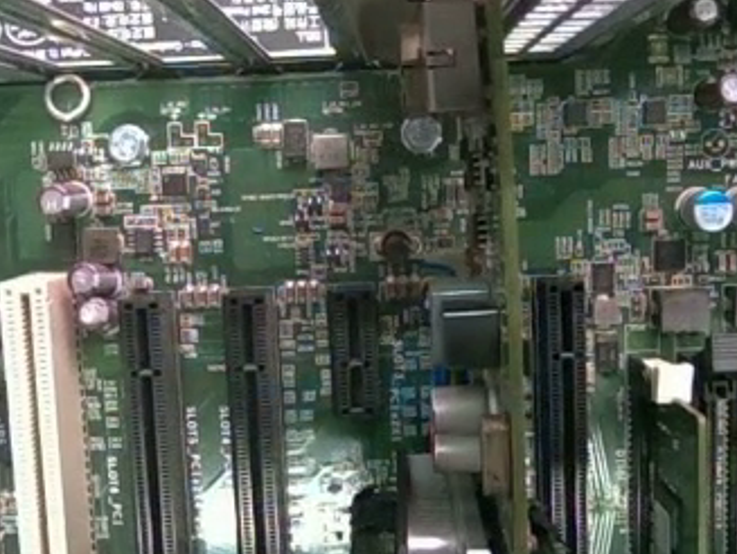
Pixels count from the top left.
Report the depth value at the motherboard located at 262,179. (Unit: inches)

about 7.0 inches

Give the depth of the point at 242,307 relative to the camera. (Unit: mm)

about 175 millimeters

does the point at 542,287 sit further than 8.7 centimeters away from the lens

yep

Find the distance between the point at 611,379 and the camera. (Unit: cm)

about 18.1 centimeters

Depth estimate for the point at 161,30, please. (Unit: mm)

about 135 millimeters

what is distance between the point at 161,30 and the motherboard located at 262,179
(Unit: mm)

about 48 millimeters

